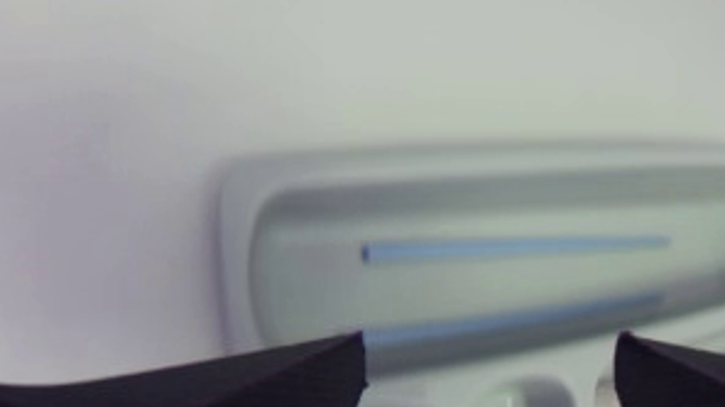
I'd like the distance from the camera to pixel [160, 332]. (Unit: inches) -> About 8.0 inches.
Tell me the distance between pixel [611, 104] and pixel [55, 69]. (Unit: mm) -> About 307 millimeters.
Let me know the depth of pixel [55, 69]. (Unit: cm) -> Around 22.4 centimeters.
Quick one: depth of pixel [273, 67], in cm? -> About 25.5 centimeters.
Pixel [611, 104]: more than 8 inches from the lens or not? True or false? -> True
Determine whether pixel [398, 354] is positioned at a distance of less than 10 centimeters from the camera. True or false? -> False
